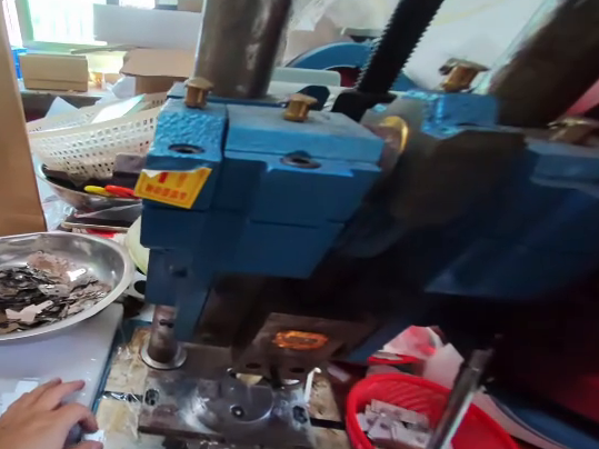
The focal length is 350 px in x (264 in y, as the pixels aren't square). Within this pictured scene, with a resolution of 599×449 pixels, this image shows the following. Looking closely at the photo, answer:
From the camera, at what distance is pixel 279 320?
0.672ft

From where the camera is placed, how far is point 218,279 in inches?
8.35

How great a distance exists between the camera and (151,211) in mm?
125

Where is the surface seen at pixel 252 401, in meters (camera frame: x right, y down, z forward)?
(-0.036, 0.226, 0.317)

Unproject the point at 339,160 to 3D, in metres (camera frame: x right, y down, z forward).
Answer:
(0.011, -0.028, 0.140)

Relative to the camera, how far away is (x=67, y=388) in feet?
0.90

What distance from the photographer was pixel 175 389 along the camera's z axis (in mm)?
339

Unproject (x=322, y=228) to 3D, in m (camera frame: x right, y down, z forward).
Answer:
(0.007, 0.002, 0.148)

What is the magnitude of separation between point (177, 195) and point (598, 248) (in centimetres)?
15.1

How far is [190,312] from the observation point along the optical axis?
0.759 ft

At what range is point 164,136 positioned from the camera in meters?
0.12

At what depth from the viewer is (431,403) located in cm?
53.8

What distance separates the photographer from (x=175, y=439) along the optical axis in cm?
29.9
